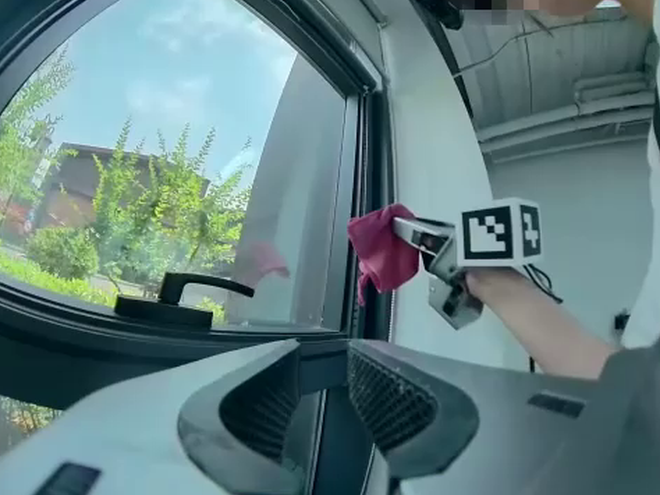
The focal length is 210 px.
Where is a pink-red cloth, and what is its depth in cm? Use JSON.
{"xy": [387, 261], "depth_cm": 30.5}
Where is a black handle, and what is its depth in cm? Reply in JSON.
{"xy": [174, 283], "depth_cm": 21.9}
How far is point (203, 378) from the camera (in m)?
0.064
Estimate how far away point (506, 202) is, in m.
0.159
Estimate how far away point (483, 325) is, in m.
0.310
